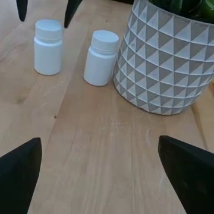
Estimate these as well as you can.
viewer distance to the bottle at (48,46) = 25 centimeters
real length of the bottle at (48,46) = 8 centimeters
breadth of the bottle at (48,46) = 4 centimeters
